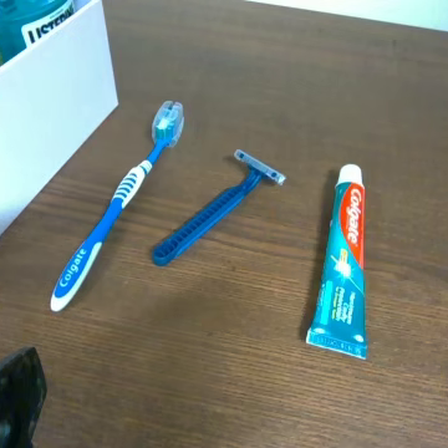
Prompt: Is the toothpaste tube neither right of the centre nor in the exact middle of the photo?
Response: no

Prompt: If the gripper and the toothpaste tube were listed in the camera's left-to-right order, would the toothpaste tube come first?
Response: no

